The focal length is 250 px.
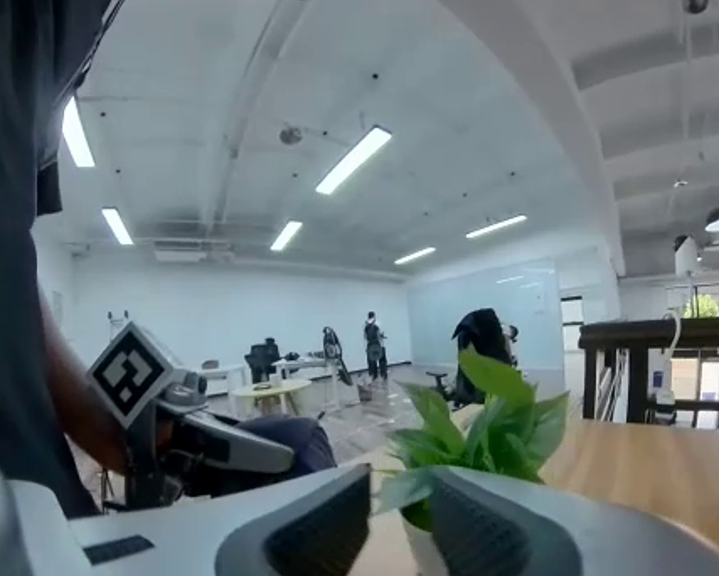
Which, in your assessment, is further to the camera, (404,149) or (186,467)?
(404,149)

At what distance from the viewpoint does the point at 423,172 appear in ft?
12.914

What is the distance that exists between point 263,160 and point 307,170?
0.642 metres

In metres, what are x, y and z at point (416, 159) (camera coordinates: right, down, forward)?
(0.795, -1.934, 3.612)

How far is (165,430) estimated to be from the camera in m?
0.167

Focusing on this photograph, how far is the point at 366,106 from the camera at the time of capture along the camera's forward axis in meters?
2.686

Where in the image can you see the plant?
[487, 415]

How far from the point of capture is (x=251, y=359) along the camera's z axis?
379.1 centimetres

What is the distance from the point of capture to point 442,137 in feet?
10.353

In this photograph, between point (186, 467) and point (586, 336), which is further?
point (586, 336)

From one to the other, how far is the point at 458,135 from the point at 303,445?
12.790 feet

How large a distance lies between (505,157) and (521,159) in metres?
0.263

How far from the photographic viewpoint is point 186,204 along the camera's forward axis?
371.3 centimetres

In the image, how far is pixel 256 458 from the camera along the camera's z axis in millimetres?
176

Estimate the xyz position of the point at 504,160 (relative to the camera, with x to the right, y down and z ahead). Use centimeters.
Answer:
(217.0, -208.8, 349.7)

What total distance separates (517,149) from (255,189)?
3991 millimetres

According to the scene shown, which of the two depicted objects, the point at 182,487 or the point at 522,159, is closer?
the point at 182,487

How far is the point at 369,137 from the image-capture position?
7.118 ft
